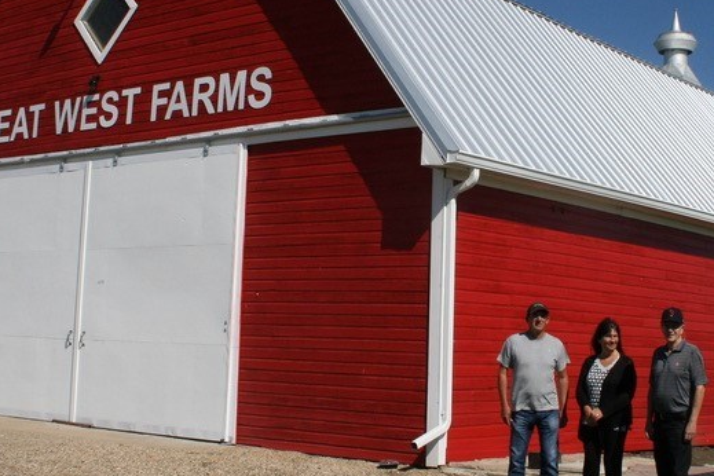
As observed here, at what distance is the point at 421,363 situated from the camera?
504 inches

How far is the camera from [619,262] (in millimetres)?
15437

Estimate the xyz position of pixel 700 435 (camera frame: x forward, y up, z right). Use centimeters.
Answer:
(1761, -283, 493)

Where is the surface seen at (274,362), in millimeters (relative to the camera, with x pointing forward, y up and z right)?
(14096, -1391, -916)

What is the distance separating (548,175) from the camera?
13.5 meters

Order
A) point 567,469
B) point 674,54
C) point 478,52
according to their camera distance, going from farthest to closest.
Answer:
point 674,54, point 478,52, point 567,469

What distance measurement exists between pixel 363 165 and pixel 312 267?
128cm

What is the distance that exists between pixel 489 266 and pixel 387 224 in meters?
1.18

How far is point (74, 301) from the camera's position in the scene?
54.2 ft

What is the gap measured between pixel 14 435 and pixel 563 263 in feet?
21.6

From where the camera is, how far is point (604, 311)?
1509 centimetres

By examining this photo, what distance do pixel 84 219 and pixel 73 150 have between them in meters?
1.02

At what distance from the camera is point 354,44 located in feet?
45.8

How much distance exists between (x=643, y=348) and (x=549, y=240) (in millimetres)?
2678

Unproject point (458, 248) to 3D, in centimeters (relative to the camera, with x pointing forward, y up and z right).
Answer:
(1284, -11, 106)

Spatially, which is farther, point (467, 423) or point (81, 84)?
point (81, 84)

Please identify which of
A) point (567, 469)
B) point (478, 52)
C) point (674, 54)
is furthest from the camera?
point (674, 54)

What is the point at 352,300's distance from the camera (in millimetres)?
13495

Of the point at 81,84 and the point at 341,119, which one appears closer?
the point at 341,119

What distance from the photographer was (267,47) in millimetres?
14827

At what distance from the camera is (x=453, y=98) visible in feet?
44.4

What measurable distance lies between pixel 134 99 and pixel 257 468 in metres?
6.09
